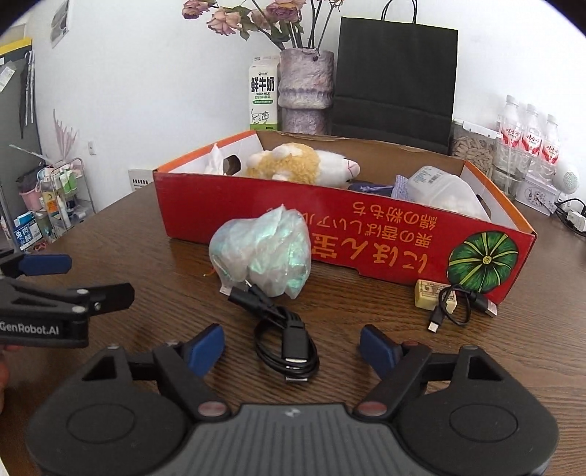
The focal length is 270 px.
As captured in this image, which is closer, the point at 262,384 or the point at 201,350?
the point at 201,350

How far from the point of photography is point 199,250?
0.788ft

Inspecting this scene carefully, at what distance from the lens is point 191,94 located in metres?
0.736

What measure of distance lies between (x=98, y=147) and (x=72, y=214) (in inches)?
20.29

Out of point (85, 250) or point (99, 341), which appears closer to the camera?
point (99, 341)

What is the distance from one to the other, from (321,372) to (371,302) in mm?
69

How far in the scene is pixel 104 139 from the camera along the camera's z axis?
3.351 feet

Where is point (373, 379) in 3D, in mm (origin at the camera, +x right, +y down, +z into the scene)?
(45, 65, 140)

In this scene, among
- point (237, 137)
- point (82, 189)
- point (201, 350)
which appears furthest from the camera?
point (82, 189)

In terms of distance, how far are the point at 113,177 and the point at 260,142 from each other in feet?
3.911

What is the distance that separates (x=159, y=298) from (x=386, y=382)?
0.176 m

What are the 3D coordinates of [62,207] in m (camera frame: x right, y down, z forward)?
(-1.400, -0.345, 1.181)

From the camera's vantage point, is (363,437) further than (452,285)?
No

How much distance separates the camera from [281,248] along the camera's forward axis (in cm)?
15.9

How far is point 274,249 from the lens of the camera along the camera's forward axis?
0.518 ft

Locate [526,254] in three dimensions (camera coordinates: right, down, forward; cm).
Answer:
(17.5, -0.8, 14.9)

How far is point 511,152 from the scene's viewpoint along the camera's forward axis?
381 millimetres

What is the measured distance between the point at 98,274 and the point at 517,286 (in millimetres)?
407

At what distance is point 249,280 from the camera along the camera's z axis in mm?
166

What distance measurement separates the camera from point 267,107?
58.5 centimetres

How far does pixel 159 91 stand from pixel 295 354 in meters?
1.059

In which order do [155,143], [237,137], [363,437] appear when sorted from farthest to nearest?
[155,143] > [237,137] > [363,437]

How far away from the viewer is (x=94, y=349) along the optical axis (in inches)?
5.71
